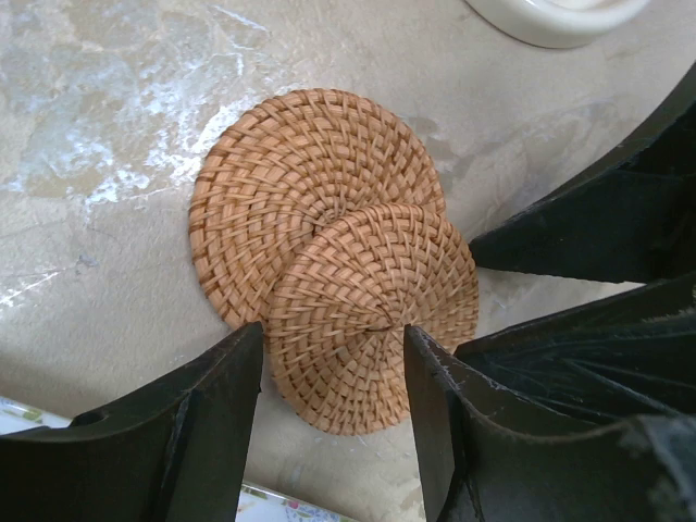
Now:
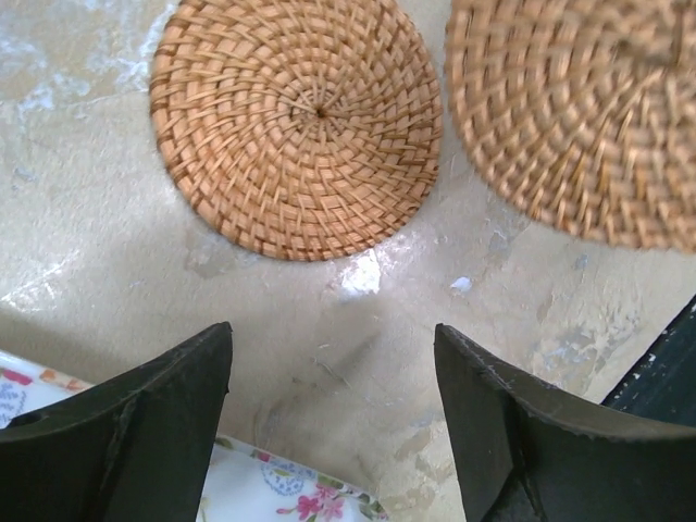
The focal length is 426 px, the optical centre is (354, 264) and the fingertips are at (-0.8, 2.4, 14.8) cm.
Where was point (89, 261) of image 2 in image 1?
[140, 337]
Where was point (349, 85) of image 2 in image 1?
[366, 204]
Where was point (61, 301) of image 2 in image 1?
[111, 376]
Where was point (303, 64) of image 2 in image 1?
[327, 187]
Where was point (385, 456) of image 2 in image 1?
[392, 506]
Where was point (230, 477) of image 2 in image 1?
out of view
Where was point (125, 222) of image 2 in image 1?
[173, 301]
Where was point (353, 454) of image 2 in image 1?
[365, 504]
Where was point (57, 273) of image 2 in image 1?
[110, 349]
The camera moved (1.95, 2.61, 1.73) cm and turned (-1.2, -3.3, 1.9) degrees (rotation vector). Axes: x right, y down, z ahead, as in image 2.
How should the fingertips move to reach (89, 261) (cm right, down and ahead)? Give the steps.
In image 1: (140, 337)
Lens distortion: small
Without the rotation = (140, 337) rotated by (1.2, 3.3, -1.9) degrees = (173, 332)
Shift in x = 173 - 89 = 84 px
Pixels from centre = 173 - 354 = -181 px
Depth = (focal length * move right - pixels from centre * move ahead) / shift = (426 * 1.95 - (-181) * 1.73) / 84 = (830.7 - (-313.13)) / 84 = 1143.83 / 84 = 13.6 cm
Right of the camera = (x - centre x) * depth / focal length = (89 - 354) * 13.6 / 426 = -8.5 cm
Down from the camera = (y - centre y) * depth / focal length = (261 - 264) * 13.6 / 426 = -0.1 cm
From the fingertips = (right, down, depth) - fingertips = (-8.5, -0.1, 13.6) - (-0.8, 2.4, 14.8) = (-7.7, -2.5, -1.2) cm
Between the fingers? no
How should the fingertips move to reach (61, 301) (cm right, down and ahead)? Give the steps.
In image 1: (111, 376)
Lens distortion: small
Without the rotation = (111, 376) rotated by (1.2, 3.3, -1.9) degrees = (147, 371)
Shift in x = 147 - 61 = 86 px
Pixels from centre = 147 - 354 = -207 px
Depth = (focal length * move right - pixels from centre * move ahead) / shift = (426 * 1.95 - (-207) * 1.73) / 86 = (830.7 - (-358.11)) / 86 = 1188.81 / 86 = 13.8 cm
Right of the camera ≈ -9.7 cm
Down from the camera ≈ 1.2 cm
From the fingertips = (right, down, depth) - fingertips = (-9.7, 1.2, 13.8) - (-0.8, 2.4, 14.8) = (-8.9, -1.2, -1.0) cm
Between the fingers? no
